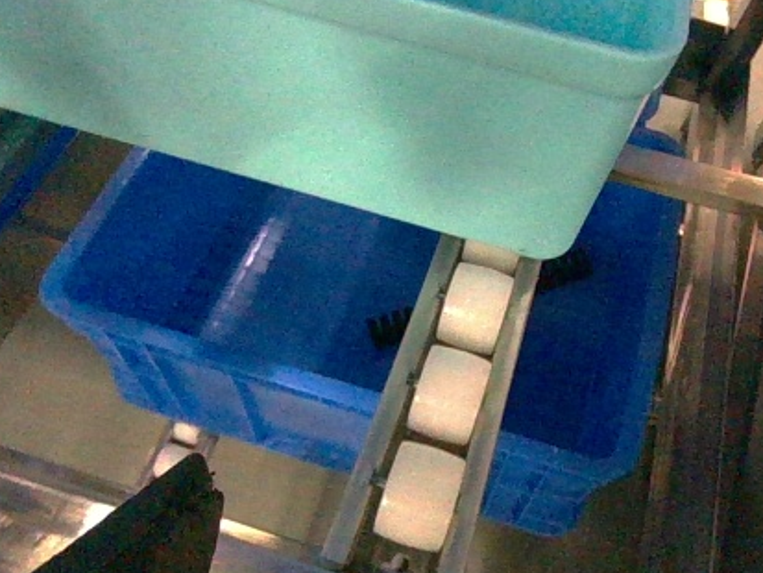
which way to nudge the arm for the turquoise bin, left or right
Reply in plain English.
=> I'm going with left.
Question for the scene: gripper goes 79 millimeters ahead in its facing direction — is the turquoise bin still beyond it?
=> yes
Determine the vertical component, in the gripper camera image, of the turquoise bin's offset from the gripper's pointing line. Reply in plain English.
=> Move 36 millimeters up.
